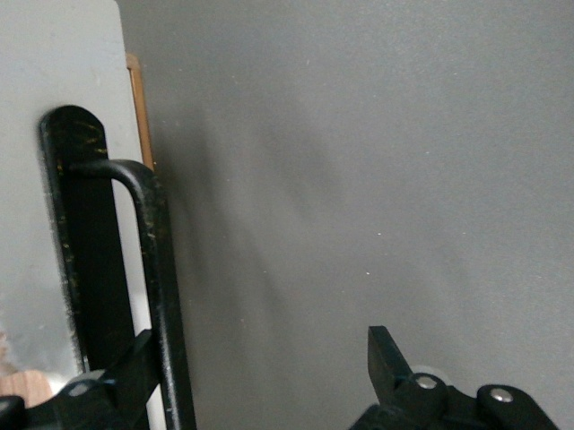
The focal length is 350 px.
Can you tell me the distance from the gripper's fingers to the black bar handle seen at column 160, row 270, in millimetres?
The fingertips are 69 millimetres from the black bar handle seen at column 160, row 270.

